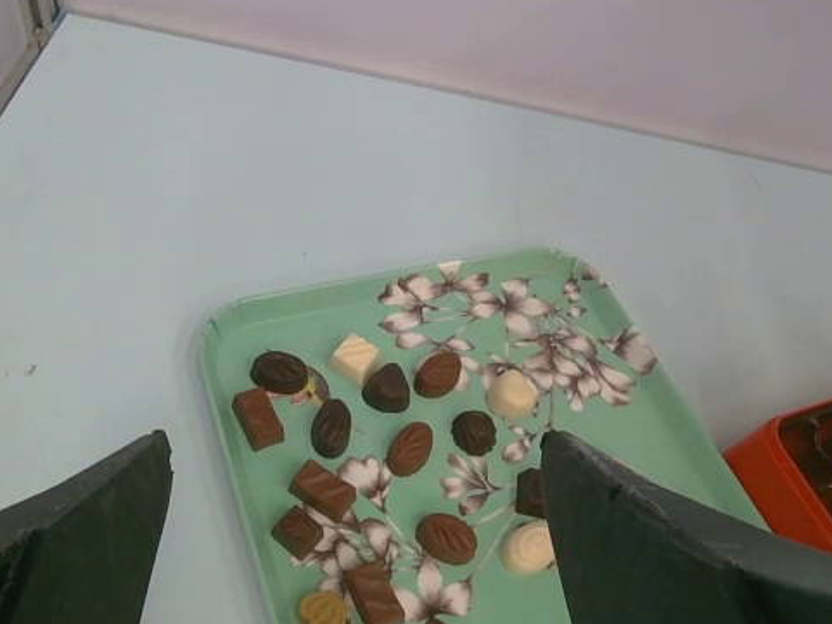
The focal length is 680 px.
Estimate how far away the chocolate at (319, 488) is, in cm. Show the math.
Physical span ≈ 3.5 cm
Edges: (296, 473), (348, 507)
Span in pixels = sqrt((348 - 296)^2 + (507 - 473)^2) = 62 px
Depth = focal length * physical span / span in pixels = 680 * 3.5 / 62 = 38.4 cm
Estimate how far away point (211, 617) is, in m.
0.348
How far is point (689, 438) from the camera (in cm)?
45.4
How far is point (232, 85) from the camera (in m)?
0.597
